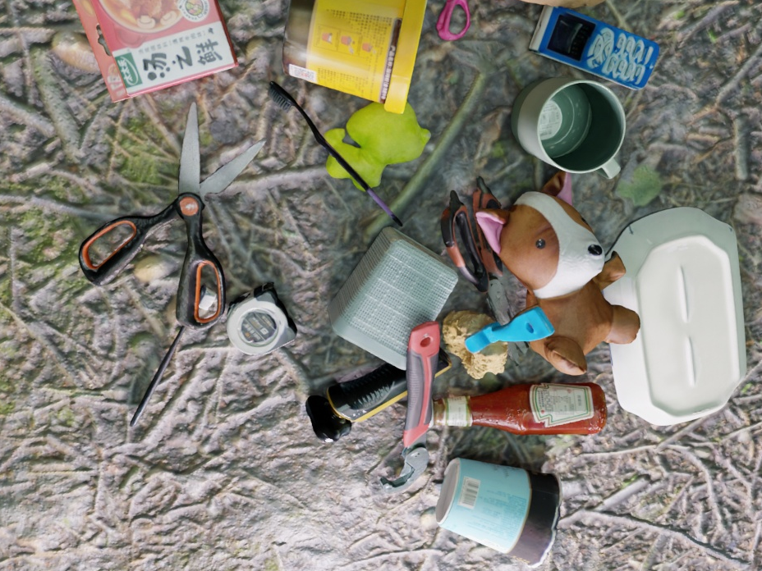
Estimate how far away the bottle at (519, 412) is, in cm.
84.4
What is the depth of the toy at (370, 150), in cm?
74.4
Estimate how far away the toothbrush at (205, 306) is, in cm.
79.8
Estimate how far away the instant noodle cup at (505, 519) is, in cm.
85.9
